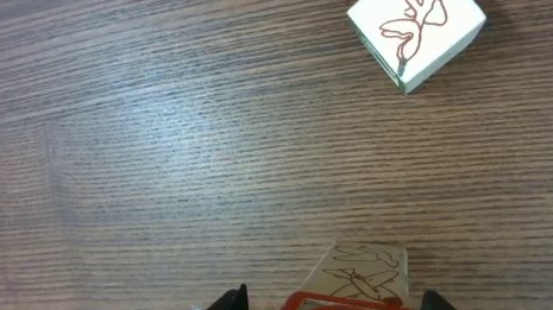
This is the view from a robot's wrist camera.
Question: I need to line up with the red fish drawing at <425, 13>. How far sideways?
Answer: 0.027m to the right

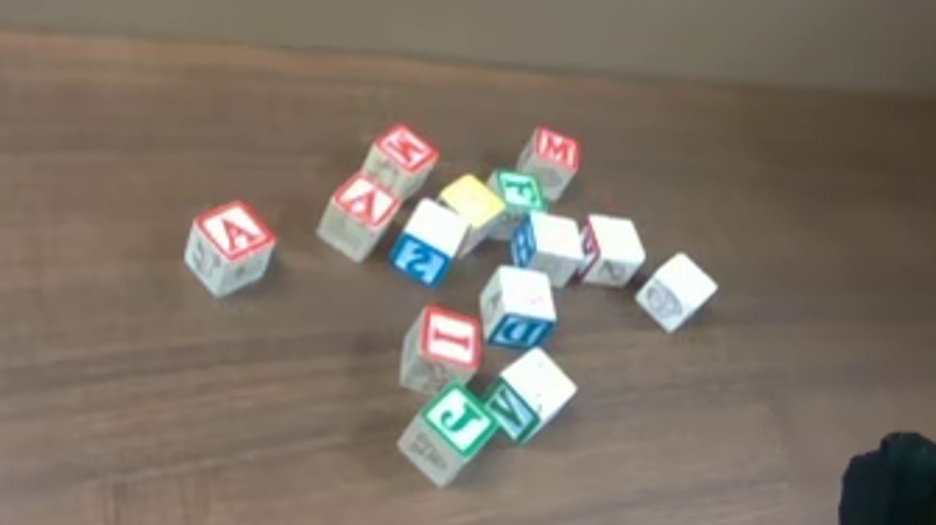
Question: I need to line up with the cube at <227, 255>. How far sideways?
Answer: 0.097m to the left

